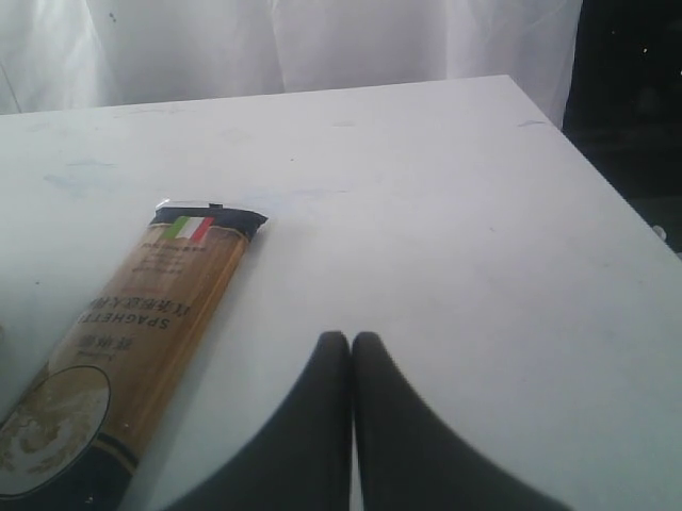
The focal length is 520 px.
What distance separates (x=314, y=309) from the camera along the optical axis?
0.383 meters

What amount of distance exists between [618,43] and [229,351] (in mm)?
2057

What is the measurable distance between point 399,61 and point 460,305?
0.505 m

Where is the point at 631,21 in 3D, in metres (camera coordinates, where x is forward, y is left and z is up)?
(1.881, -1.038, 0.750)

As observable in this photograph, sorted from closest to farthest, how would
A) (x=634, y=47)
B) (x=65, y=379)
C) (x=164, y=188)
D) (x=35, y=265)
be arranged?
(x=65, y=379)
(x=35, y=265)
(x=164, y=188)
(x=634, y=47)

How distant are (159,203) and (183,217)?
0.089m

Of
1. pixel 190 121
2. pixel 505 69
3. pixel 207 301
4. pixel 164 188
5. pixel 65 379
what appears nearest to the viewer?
pixel 65 379

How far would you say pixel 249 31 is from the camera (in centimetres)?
75.9

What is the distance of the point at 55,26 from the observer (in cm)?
75.6

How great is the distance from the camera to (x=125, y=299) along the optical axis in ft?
1.172

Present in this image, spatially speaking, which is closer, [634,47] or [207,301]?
[207,301]

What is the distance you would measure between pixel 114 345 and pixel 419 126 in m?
0.425

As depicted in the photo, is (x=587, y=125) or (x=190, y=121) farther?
(x=587, y=125)

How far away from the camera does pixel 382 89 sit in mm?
723

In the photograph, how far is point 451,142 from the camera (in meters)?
0.584

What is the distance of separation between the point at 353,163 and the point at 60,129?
0.396m

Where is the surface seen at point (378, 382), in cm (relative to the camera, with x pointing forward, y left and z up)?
(9.0, -0.7, -2.6)

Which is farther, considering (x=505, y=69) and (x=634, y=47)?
(x=634, y=47)

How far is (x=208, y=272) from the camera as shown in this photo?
1.263 ft

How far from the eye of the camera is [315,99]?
709 millimetres

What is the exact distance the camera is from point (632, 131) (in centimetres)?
210.6

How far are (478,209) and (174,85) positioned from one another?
536 mm

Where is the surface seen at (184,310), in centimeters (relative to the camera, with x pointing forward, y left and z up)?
(35.4, 10.4, -5.2)
